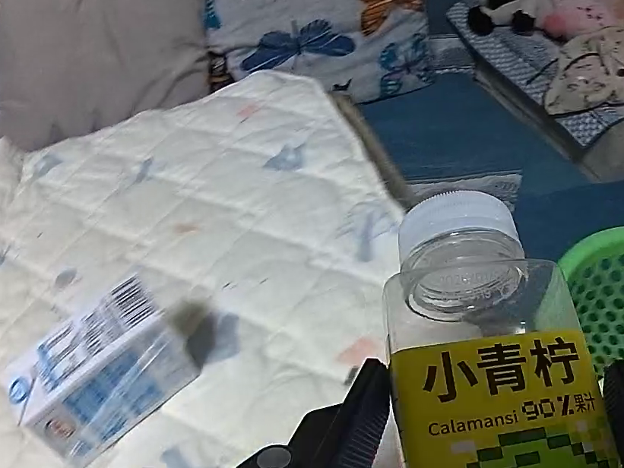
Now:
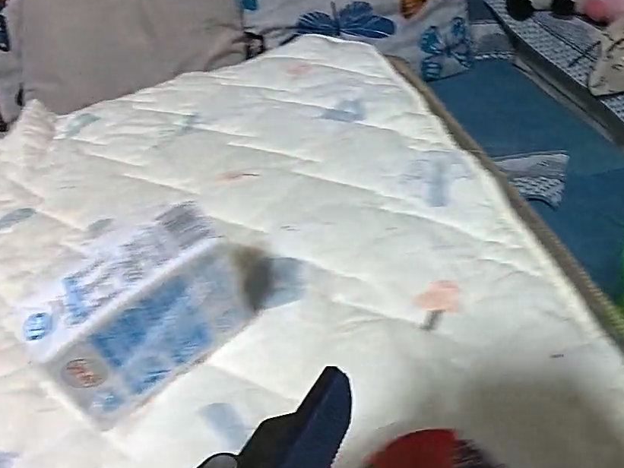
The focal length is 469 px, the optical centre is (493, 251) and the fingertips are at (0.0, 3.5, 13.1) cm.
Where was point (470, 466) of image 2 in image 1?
out of view
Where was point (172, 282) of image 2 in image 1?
[126, 353]
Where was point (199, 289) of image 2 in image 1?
[148, 356]
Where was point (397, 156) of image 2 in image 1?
[331, 208]
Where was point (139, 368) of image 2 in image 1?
[104, 420]
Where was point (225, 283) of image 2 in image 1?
[169, 348]
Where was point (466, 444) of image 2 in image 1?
out of view
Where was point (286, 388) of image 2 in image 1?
[227, 435]
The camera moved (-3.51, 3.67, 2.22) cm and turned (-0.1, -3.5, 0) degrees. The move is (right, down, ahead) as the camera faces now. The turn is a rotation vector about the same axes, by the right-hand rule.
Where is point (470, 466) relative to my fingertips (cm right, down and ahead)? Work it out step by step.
Match in image 1: out of view, so can't triangulate
Depth by eye ≈ 17.3 cm
Right of the camera ≈ -0.9 cm
Down from the camera ≈ 8.6 cm
Offset = (right, down, depth) - fingertips = (-0.9, 8.6, 17.3) - (0.0, 3.5, 13.1) = (-0.9, 5.1, 4.2) cm
Between the fingers? no
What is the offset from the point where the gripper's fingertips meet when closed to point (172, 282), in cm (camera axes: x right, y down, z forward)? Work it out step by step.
Match in image 1: (126, 353)
Lens distortion: too large to triangulate
Depth by eye ≈ 16.3 cm
Right of the camera ≈ -13.4 cm
Down from the camera ≈ 1.3 cm
Offset = (right, down, depth) - fingertips = (-13.4, 1.3, 16.3) - (0.0, 3.5, 13.1) = (-13.4, -2.2, 3.2) cm
Between the fingers? no
